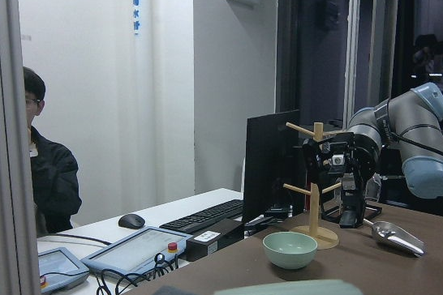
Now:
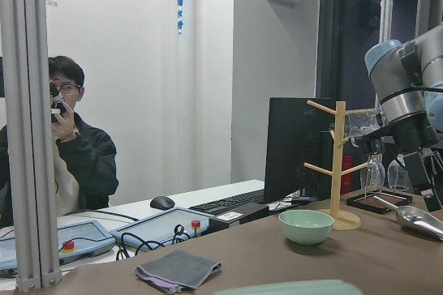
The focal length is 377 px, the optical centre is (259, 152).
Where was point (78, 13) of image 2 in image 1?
[24, 13]
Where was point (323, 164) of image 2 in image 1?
[298, 180]
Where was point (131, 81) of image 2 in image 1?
[85, 84]
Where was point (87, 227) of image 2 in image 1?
[55, 256]
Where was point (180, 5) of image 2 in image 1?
[136, 4]
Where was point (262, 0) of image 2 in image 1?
[222, 1]
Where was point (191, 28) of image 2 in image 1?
[149, 29]
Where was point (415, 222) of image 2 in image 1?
[389, 237]
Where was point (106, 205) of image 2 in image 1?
[70, 226]
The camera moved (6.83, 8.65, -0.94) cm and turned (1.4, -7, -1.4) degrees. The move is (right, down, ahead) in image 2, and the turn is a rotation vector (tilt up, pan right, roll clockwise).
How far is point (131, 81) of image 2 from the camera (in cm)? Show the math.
Same point in image 1: (85, 84)
Lens distortion: small
Without the rotation = (85, 84) rotated by (-1.4, 7, 1.4) degrees = (140, 93)
Disparity in y = 93 - 81 = 12 px
Pixels from centre = 93 - 152 = -59 px
Depth = (focal length * move down - pixels from centre * move ahead) / disparity = (377 * 8.65 - (-59) * (-0.94)) / 12 = (3261.05 - 55.46) / 12 = 3205.59 / 12 = 267.1 cm
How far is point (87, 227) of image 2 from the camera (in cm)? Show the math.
Same point in image 1: (55, 256)
Lens distortion: small
Without the rotation = (55, 256) rotated by (-1.4, 7, 1.4) degrees = (108, 256)
Disparity in y = 256 - 227 = 29 px
Pixels from centre = 256 - 152 = 104 px
Depth = (focal length * move down - pixels from centre * move ahead) / disparity = (377 * 8.65 - 104 * (-0.94)) / 29 = (3261.05 - (-97.76)) / 29 = 3358.81 / 29 = 115.8 cm
